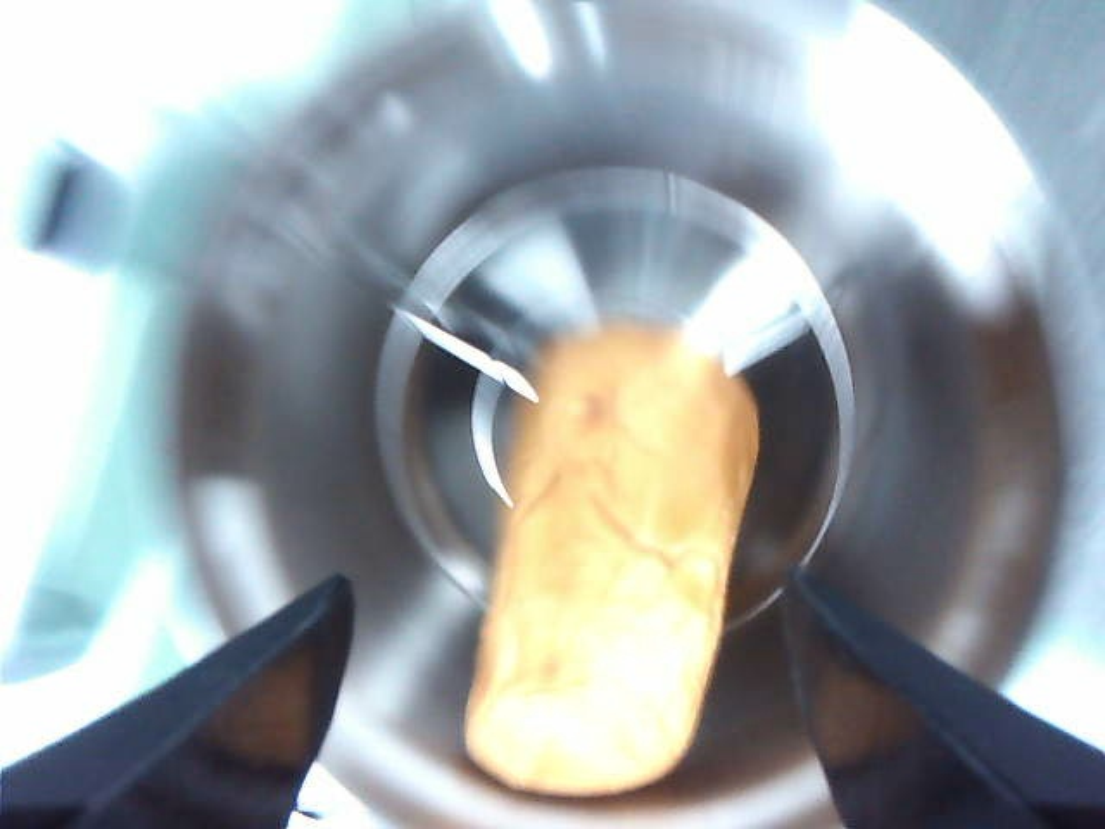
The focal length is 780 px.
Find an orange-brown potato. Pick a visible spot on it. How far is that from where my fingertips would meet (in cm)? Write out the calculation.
Where the fingertips would meet: at (572, 599), depth ≈ 12.3 cm
Orange-brown potato: at (613, 572), depth ≈ 14.2 cm
Forward = object depth - fingertip depth = 14.2 - 12.3 = 1.9 cm
Right of the fingertips ≈ 0.8 cm
Down from the fingertips ≈ 0.0 cm
Total distance = sqrt(forward^2 + right^2 + down^2) = sqrt(1.9^2 + 0.8^2 + 0.0^2) = 2.1 cm
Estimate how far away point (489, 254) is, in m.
0.191
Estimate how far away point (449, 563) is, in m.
0.199
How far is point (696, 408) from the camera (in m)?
0.146
